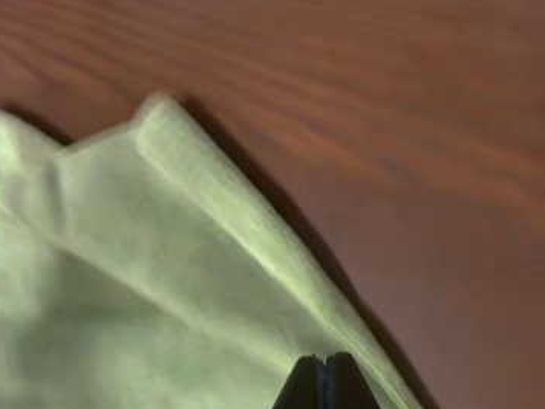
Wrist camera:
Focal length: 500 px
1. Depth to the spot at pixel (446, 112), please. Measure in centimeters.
24.8 centimeters.
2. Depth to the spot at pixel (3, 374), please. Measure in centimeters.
33.0 centimeters.
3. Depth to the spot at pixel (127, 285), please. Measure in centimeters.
30.6 centimeters.
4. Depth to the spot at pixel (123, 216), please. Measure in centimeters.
31.7 centimeters.
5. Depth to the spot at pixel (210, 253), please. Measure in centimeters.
28.0 centimeters.
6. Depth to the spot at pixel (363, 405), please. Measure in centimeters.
7.0 centimeters.
